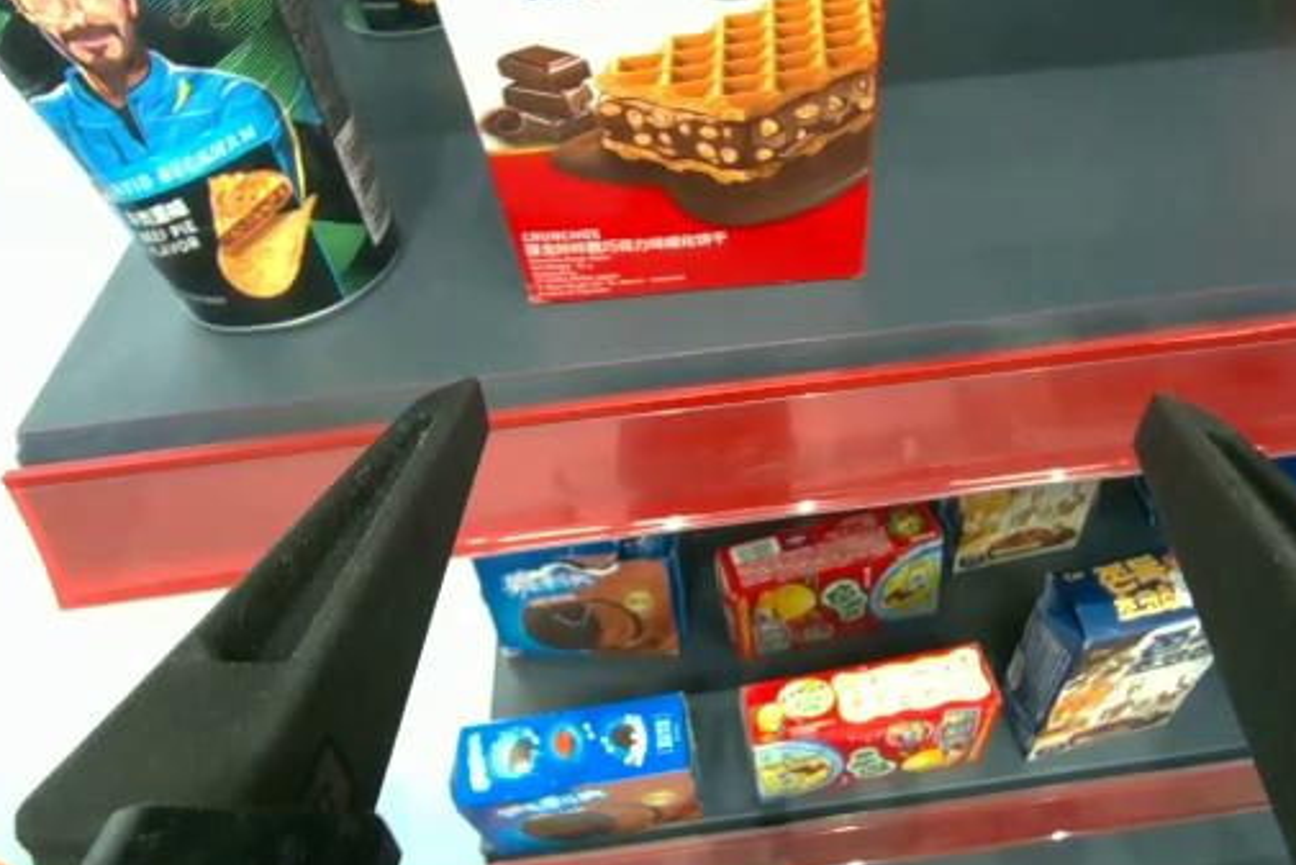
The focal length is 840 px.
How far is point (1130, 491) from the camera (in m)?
0.661
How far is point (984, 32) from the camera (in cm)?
33.0
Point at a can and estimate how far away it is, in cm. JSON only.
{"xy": [175, 83], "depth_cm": 18.3}
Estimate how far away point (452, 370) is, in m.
0.220
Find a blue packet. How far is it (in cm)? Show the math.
Location: (571, 776)
Edge pixels: (455, 797), (694, 759)
Span in pixels = √((694 - 455)² + (797 - 759)²) = 242 px
True span ≈ 13.1 cm
Distance from the camera = focal length · true span / span in pixels = 840 · 13.1 / 242 = 45.5 cm
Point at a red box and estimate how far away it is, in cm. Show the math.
Location: (861, 722)
Edge pixels: (751, 744), (998, 698)
Span in pixels = √((998 - 751)² + (744 - 698)²) = 251 px
True span ≈ 14.8 cm
Distance from the camera = focal length · true span / span in pixels = 840 · 14.8 / 251 = 49.5 cm
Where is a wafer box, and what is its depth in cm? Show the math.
Location: (673, 106)
Edge pixels: (486, 147), (871, 147)
Span in pixels = 871 - 486 = 385 px
True span ≈ 9.3 cm
Distance from the camera = focal length · true span / span in pixels = 840 · 9.3 / 385 = 20.3 cm
